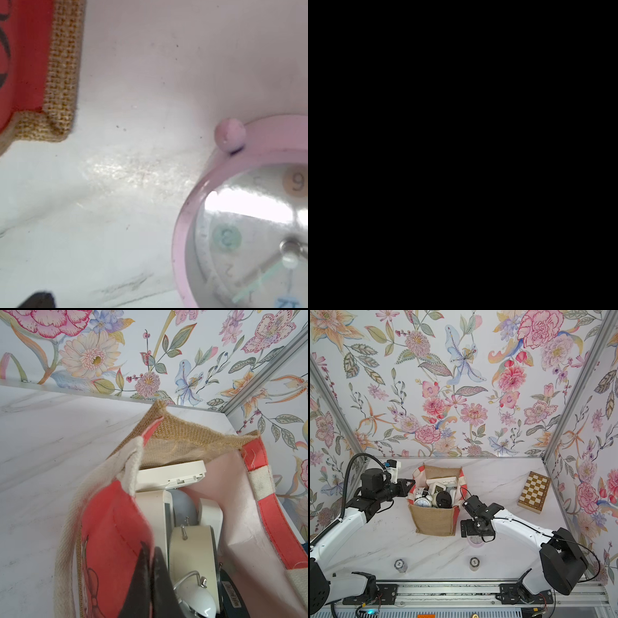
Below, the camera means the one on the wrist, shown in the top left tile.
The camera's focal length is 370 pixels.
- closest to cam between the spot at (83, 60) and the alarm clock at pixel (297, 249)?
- That would be the alarm clock at pixel (297, 249).
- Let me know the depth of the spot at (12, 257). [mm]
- 214 millimetres from the camera.
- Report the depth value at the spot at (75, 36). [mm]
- Estimated at 158 millimetres.
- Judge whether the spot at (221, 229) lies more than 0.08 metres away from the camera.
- Yep
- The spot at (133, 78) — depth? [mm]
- It's roughly 158 millimetres from the lens.
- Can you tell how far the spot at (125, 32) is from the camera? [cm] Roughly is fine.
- Somewhere near 15 centimetres.
